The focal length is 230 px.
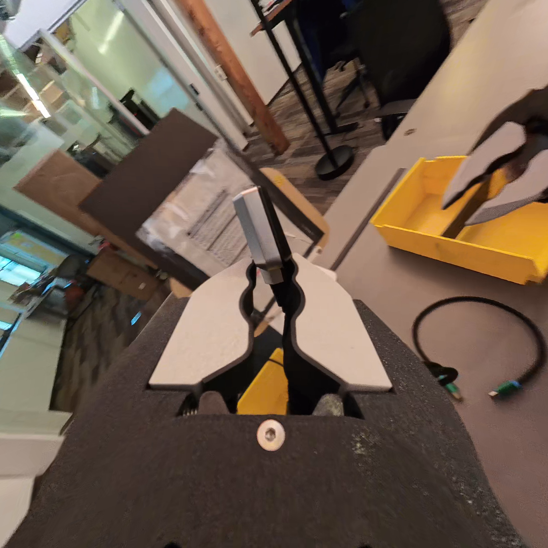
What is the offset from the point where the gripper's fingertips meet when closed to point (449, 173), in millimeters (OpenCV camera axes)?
(415, -227, 397)

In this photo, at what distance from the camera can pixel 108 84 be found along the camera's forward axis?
12.117ft

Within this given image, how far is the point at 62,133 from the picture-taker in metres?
4.582

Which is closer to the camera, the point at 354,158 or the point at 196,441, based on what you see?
the point at 196,441

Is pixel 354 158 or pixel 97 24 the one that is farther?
pixel 97 24

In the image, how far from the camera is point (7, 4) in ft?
6.327

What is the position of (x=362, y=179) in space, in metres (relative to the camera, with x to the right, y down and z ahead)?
(0.309, -0.331, 0.802)

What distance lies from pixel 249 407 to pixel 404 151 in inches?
34.75

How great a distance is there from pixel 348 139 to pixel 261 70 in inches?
135.12

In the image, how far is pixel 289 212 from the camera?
0.522m

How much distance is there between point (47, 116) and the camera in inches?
166.30

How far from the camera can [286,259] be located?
0.109 m

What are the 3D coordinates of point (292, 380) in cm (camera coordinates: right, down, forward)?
(0.6, 3.5, 7.5)

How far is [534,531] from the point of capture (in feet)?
0.911

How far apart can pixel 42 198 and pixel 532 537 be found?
3.313 meters

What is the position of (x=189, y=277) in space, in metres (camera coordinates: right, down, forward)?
(-0.167, 0.008, 0.455)

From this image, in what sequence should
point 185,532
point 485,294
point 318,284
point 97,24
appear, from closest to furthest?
point 185,532 < point 318,284 < point 485,294 < point 97,24

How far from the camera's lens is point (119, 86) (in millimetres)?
3766

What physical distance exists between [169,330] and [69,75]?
16.849 ft

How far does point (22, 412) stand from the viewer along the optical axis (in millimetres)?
2411

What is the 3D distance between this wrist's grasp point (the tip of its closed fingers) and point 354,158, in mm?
2343

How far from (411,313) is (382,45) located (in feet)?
4.453

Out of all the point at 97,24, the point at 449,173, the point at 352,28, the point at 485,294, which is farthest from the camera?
the point at 97,24

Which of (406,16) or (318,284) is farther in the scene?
(406,16)

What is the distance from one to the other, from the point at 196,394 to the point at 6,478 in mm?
3806

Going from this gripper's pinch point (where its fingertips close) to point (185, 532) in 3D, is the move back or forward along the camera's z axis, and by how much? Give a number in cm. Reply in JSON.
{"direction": "back", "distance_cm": 10.6}

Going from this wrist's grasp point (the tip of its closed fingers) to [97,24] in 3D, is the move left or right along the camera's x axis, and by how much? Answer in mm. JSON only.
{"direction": "left", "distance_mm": 2182}
